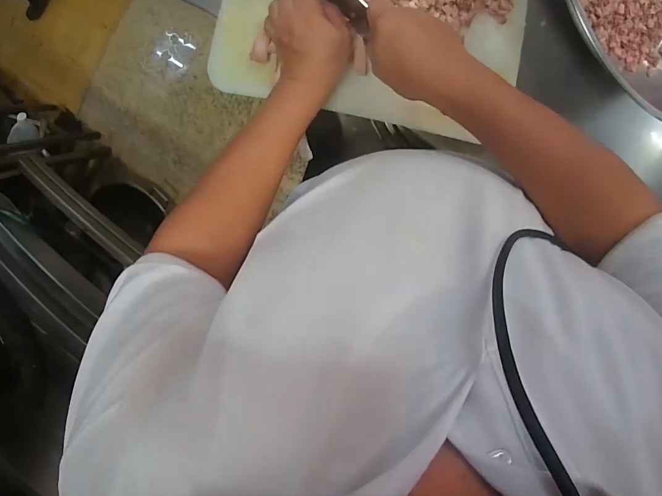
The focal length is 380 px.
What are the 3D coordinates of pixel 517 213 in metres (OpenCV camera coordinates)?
(0.139, -0.023, 0.259)

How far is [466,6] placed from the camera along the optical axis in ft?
1.214

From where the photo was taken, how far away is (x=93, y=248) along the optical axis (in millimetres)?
898

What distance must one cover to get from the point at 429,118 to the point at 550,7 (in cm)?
24.6

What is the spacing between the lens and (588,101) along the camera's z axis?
449 mm

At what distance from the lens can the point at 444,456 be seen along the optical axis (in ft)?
0.442

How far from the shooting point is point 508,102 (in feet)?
0.869

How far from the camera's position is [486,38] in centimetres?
38.9

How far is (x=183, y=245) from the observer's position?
0.310 meters

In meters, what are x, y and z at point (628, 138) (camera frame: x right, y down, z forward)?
(0.477, -0.159, 0.454)

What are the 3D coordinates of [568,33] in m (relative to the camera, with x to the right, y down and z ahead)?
(0.331, -0.290, 0.390)

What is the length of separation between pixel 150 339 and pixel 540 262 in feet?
0.782

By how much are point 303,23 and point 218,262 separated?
25.2 cm

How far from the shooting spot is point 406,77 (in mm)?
299

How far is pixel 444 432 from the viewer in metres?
0.138
